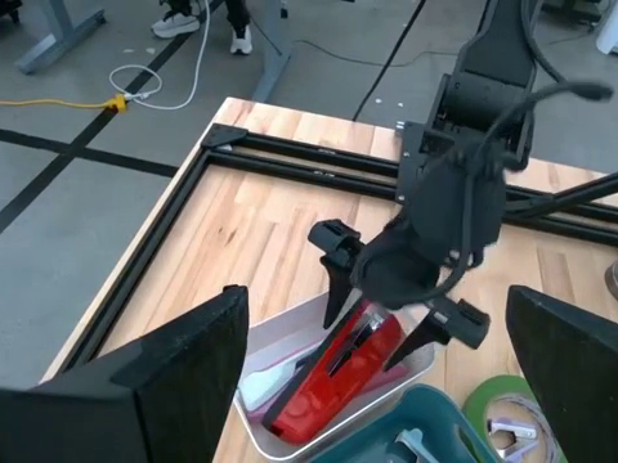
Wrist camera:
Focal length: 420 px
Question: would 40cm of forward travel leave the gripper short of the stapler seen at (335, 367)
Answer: No.

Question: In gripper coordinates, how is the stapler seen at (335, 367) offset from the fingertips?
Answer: Left by 2.0cm, down by 20.3cm and forward by 24.0cm.

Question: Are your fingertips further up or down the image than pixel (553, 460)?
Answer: Up.

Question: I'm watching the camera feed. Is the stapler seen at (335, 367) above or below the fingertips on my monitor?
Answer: Below.

